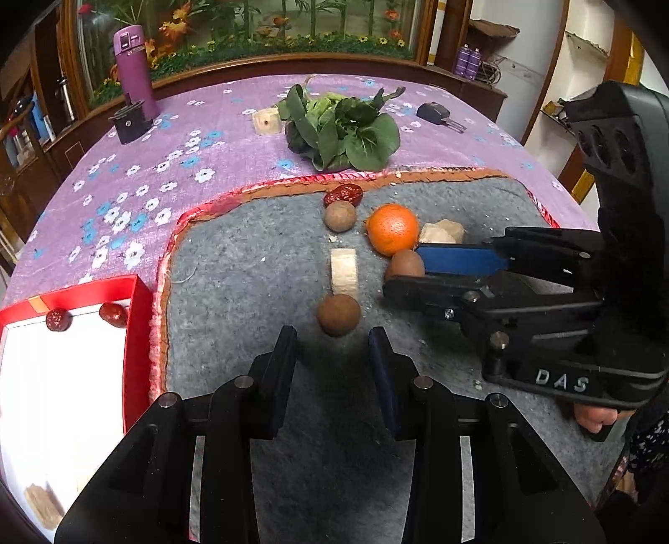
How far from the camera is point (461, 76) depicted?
100.8 centimetres

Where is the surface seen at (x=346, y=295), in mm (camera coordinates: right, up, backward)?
(8, -11, -135)

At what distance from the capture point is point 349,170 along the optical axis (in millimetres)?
237

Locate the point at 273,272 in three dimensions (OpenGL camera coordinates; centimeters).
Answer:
(-3.6, 0.1, -15.8)

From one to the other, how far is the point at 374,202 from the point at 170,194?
0.196 meters

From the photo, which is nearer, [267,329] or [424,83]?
[267,329]

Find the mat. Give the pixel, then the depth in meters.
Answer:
[250,260], 0.161 meters

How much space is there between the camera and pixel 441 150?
11.55 inches

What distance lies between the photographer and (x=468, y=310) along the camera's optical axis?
0.307 feet

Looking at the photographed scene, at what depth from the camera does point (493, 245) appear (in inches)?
5.10

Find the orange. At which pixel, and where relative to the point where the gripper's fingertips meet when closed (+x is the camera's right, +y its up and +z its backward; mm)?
[392,229], offset (38, 62, -23)

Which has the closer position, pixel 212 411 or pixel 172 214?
pixel 212 411

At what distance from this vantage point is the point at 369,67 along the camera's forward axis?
0.990 m

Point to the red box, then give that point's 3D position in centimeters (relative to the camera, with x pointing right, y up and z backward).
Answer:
(139, 317), at (-11.1, -2.6, -11.8)

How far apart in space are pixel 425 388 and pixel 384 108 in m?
0.442

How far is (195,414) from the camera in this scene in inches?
2.52

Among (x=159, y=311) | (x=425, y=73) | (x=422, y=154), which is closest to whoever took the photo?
(x=159, y=311)

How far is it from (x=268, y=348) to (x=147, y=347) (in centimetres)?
7.4

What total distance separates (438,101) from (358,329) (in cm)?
55.8

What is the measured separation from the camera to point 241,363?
12.5 cm
